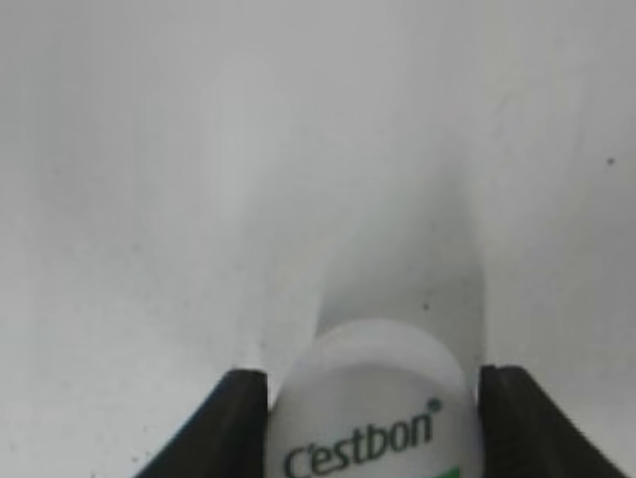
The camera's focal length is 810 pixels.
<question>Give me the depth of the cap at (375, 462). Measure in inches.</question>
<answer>4.4 in or so.</answer>
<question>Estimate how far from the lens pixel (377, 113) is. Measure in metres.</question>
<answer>Roughly 0.140 m.</answer>
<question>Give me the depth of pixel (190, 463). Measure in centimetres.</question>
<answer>It's about 9.1 cm away.</answer>
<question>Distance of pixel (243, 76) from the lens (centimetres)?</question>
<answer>That's 14.2 cm.</answer>
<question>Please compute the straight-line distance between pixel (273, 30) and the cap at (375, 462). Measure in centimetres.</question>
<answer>Around 7.3 cm, point to point.</answer>
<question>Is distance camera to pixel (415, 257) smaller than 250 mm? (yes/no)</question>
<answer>yes</answer>
